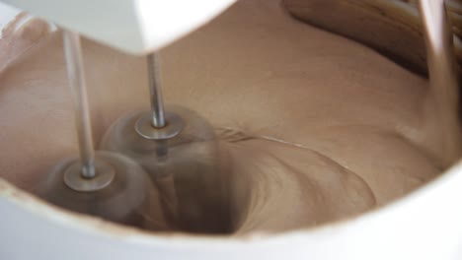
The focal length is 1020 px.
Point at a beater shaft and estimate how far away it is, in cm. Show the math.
Location: (79, 101)
Edges: (67, 31), (89, 176)
Size in pixels = √((89 - 67)² + (176 - 31)²) = 147 px
Real size ≈ 6.0 cm
Distance = focal length · real size / size in pixels = 1020 · 6.0 / 147 = 41.6 cm
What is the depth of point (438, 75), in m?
0.480
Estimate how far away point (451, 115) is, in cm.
48.5
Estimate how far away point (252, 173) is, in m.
0.520
